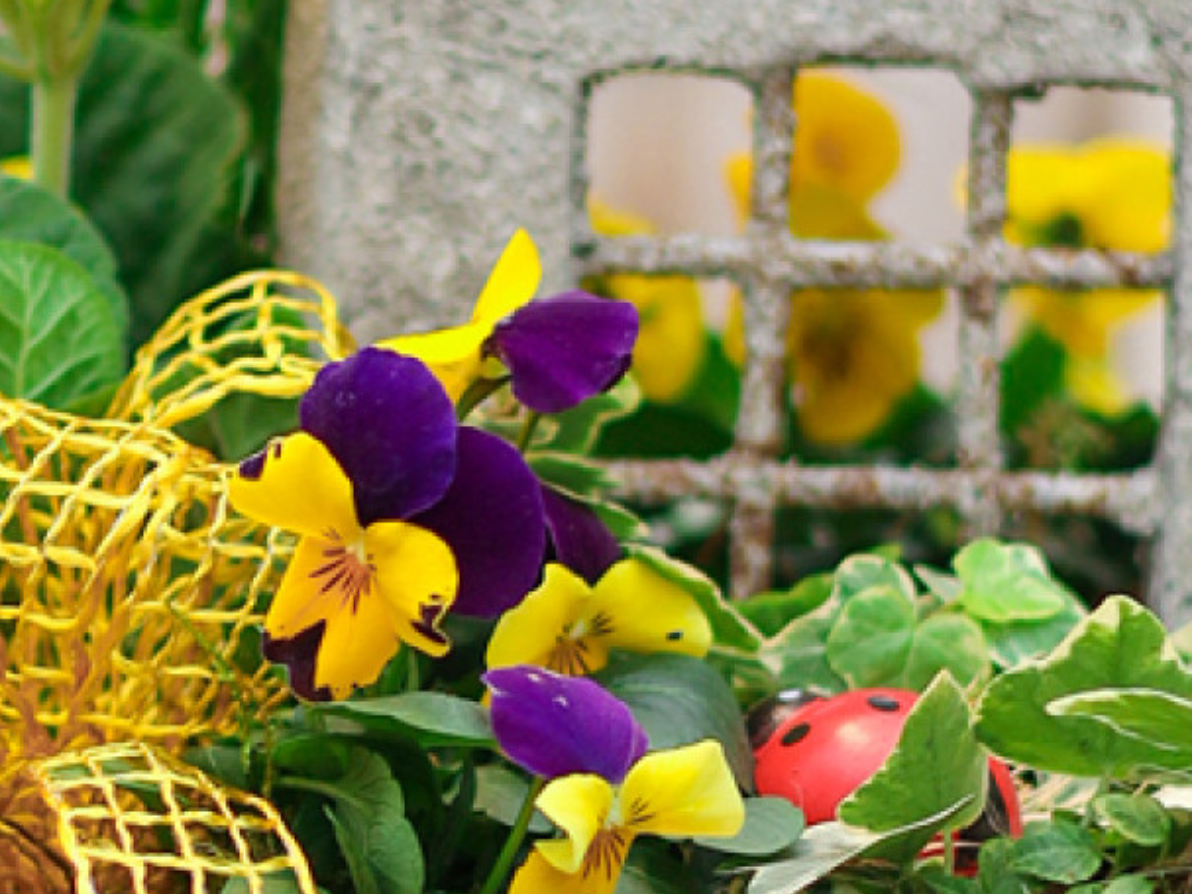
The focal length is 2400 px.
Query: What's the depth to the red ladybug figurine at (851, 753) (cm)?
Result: About 40.1 cm.
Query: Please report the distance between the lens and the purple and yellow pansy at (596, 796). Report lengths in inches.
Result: About 13.3 in.
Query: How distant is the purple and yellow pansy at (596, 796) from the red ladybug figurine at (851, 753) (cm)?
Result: About 7.9 cm.
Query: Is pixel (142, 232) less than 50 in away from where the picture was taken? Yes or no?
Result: Yes.
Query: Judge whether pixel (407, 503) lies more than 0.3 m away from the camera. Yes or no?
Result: Yes.
